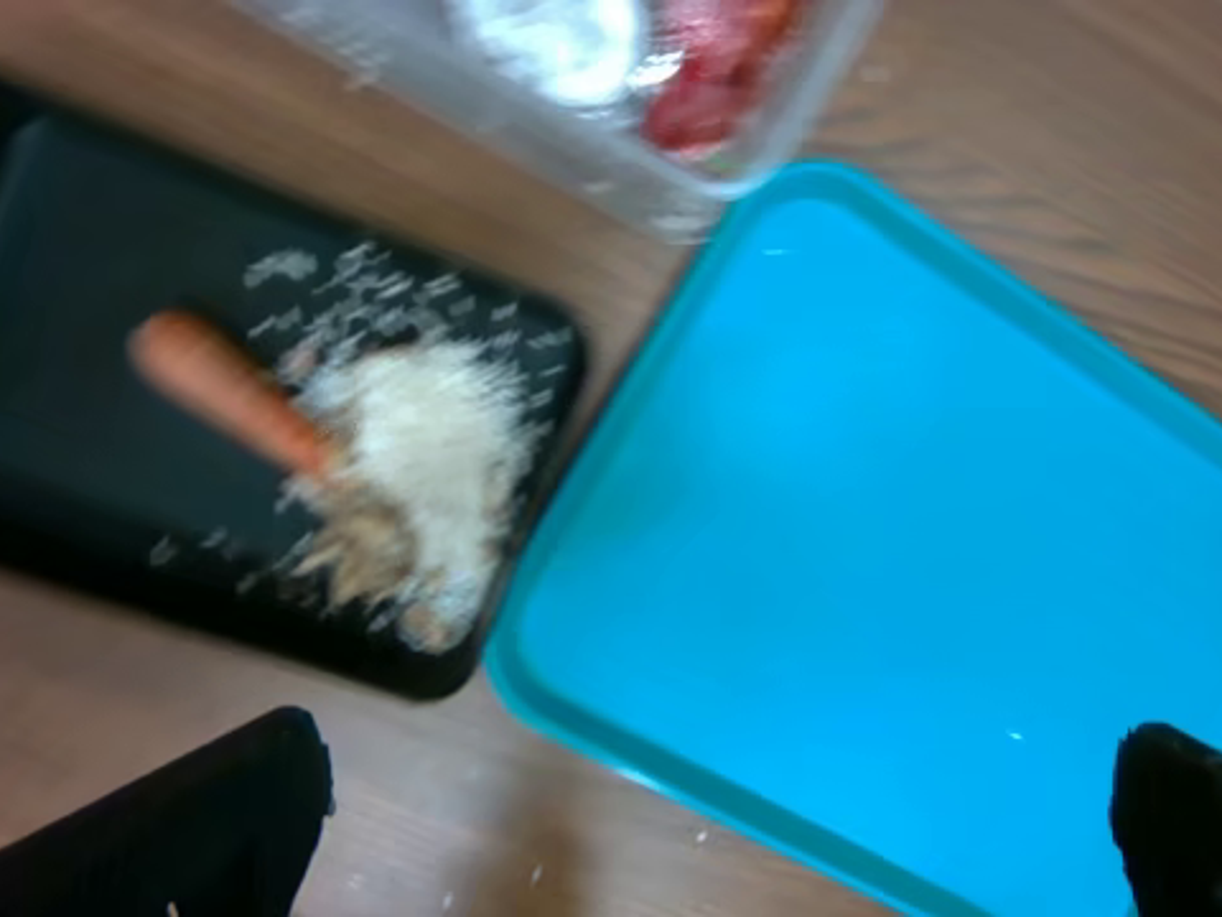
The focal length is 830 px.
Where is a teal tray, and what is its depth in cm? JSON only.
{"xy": [915, 556], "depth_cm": 42.1}
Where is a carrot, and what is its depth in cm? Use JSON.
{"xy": [192, 365], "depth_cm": 33.6}
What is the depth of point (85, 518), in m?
0.361
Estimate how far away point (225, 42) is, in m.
0.350
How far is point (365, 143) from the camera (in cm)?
36.3
